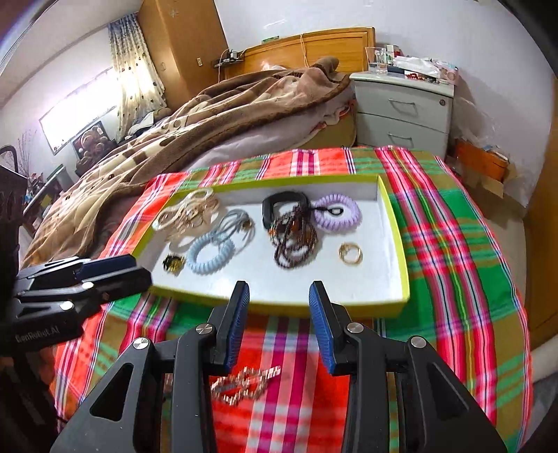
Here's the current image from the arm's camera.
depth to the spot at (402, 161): 28 centimetres
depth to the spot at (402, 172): 25 centimetres
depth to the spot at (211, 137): 54 centimetres
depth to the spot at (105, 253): 28 centimetres
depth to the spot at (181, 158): 52 centimetres
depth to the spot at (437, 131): 53 centimetres
